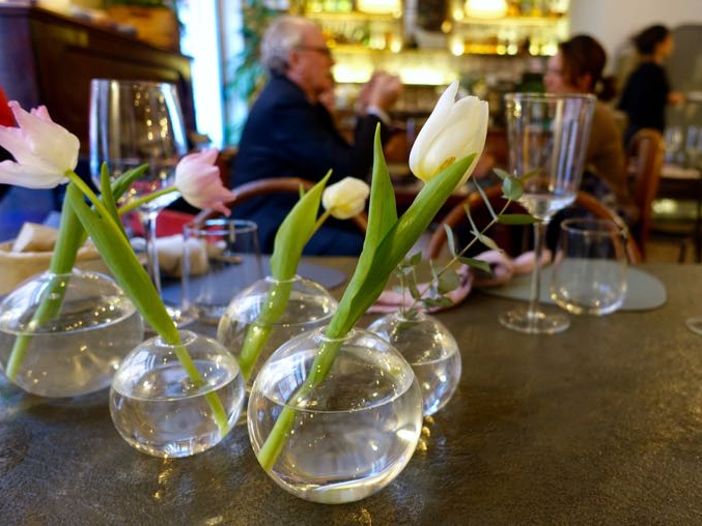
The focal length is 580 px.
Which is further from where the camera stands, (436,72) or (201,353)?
(436,72)

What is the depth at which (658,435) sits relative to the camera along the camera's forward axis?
16.8 inches

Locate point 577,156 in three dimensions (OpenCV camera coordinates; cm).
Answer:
(27, -13, 68)

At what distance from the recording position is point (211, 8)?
14.3 feet

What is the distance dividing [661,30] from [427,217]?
4.17m

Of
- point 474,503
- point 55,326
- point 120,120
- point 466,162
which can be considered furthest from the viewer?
point 120,120

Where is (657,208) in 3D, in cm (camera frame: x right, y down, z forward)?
(221, -39, 415)

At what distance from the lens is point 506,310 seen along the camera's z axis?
2.31 feet

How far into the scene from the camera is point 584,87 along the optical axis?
2136mm

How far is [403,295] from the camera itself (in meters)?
0.45

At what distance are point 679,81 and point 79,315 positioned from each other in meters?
5.17

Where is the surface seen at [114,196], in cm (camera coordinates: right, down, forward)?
(-17, -5, 43)

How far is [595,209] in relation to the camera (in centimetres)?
111

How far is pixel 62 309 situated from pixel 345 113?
167 inches

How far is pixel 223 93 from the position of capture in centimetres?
453

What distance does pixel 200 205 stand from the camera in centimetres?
43

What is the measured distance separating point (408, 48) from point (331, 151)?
317cm

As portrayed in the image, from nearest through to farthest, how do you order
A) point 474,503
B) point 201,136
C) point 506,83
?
1. point 474,503
2. point 201,136
3. point 506,83

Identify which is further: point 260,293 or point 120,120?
point 120,120

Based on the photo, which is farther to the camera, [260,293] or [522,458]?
[260,293]

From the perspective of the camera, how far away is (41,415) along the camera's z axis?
0.45 m

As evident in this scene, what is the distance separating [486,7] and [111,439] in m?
4.63

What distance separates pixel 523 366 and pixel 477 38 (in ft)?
15.1
